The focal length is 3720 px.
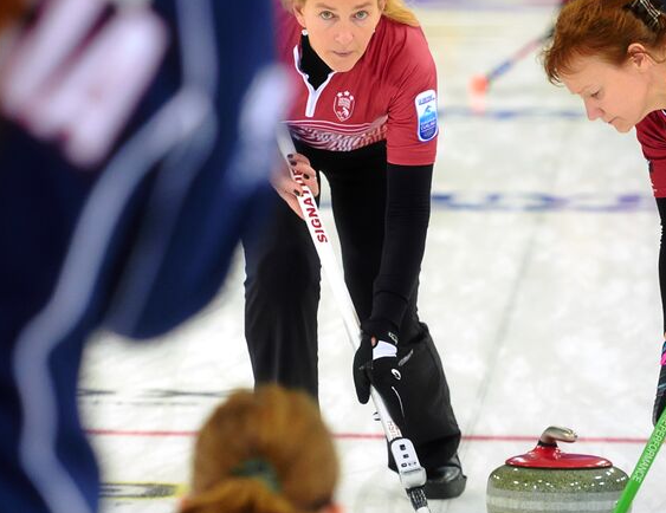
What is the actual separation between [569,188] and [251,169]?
497 inches

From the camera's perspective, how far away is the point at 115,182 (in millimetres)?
1848

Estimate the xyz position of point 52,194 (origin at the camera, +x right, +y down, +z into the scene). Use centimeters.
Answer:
(-14, -3, 182)

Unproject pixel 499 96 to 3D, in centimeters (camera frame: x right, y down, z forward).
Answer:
(84, -80, 1865)

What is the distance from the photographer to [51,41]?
5.90ft

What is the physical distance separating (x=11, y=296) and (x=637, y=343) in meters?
8.82

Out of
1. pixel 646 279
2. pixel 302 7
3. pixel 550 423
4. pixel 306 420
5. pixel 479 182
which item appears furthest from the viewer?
pixel 479 182

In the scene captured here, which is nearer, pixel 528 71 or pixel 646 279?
pixel 646 279

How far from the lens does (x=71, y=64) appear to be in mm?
1804

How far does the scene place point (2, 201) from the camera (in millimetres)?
1807

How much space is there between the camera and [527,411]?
30.9 ft

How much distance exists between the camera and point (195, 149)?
192cm

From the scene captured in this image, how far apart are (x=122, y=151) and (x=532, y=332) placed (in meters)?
8.97

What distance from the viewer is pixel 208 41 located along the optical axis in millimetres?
1902

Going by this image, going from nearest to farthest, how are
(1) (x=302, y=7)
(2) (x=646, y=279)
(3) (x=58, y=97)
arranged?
(3) (x=58, y=97) < (1) (x=302, y=7) < (2) (x=646, y=279)

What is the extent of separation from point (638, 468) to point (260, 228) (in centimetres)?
558

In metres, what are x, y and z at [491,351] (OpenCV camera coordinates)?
(0.45, 0.27, 10.45)

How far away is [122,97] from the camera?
6.01 feet

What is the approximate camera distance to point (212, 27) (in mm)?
1906

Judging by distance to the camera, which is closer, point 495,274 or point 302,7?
point 302,7

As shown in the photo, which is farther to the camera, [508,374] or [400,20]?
[508,374]

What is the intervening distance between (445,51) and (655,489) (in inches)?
495

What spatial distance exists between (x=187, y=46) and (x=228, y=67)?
0.05 metres
